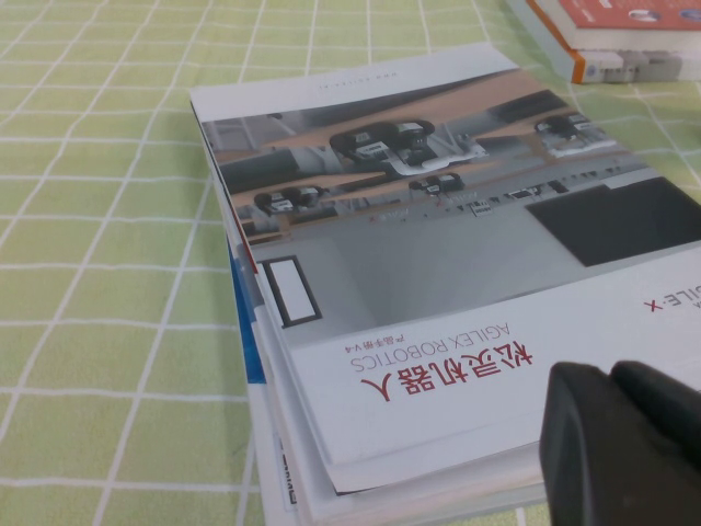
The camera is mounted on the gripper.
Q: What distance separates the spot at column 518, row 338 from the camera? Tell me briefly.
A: The distance from the camera to the spot at column 518, row 338 is 24.9 cm.
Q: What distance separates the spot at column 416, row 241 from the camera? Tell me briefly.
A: The distance from the camera to the spot at column 416, row 241 is 30.1 cm.
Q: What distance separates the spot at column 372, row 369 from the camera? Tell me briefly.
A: The distance from the camera to the spot at column 372, row 369 is 24.2 cm.
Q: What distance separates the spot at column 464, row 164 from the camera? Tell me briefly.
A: The distance from the camera to the spot at column 464, row 164 is 35.1 cm.
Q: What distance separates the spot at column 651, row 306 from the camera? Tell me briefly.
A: The distance from the camera to the spot at column 651, row 306 is 25.8 cm.
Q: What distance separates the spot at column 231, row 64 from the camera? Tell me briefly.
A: The distance from the camera to the spot at column 231, row 64 is 51.4 cm.
